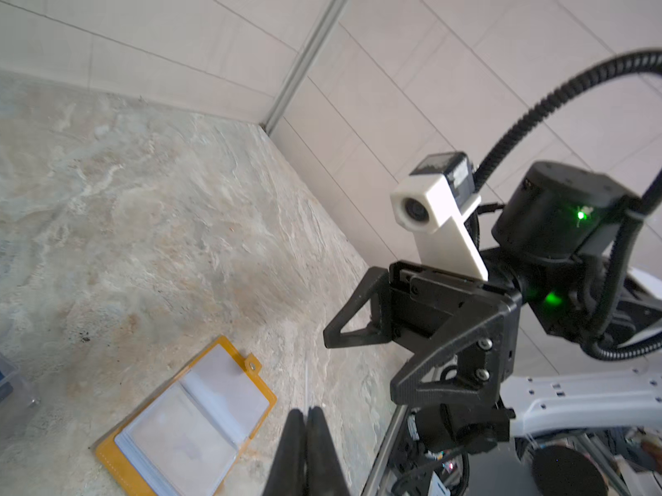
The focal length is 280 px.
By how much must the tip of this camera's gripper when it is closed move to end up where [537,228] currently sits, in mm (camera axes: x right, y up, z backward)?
(163, 69, -135)

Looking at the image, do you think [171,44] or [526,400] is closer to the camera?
[526,400]

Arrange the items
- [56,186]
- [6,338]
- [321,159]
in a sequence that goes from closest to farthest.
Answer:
1. [6,338]
2. [56,186]
3. [321,159]

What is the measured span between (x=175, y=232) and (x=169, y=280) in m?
0.08

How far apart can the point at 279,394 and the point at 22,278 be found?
0.30 meters

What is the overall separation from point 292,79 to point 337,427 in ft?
2.60

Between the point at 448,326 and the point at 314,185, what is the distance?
2.354 ft

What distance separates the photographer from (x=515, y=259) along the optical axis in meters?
0.25

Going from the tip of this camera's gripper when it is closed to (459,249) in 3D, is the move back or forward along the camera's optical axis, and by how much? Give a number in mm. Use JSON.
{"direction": "forward", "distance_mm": 117}

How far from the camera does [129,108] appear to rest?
48.8 cm

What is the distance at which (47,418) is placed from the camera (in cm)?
19.8

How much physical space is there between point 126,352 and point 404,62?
29.12 inches

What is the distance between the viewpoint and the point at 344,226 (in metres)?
0.83

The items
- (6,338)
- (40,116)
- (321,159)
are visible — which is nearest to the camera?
(6,338)

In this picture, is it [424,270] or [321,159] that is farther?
[321,159]

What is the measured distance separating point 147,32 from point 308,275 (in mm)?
493

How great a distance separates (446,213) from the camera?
0.19m

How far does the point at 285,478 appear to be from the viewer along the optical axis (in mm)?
60

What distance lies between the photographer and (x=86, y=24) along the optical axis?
16.04 inches

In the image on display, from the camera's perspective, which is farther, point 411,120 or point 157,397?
point 411,120

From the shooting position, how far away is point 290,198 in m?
0.68

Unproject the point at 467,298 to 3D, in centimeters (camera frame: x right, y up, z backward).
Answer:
(9.0, -3.3, -19.4)

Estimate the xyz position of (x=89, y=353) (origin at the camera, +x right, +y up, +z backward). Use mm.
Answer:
(-235, -95, -242)

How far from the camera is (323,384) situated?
0.41 meters

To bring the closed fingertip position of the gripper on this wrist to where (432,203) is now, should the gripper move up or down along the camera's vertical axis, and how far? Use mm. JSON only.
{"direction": "up", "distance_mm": 81}

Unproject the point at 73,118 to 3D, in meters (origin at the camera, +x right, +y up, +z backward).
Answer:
(-0.388, 0.184, -0.391)

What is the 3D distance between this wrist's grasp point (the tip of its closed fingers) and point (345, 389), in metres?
0.38
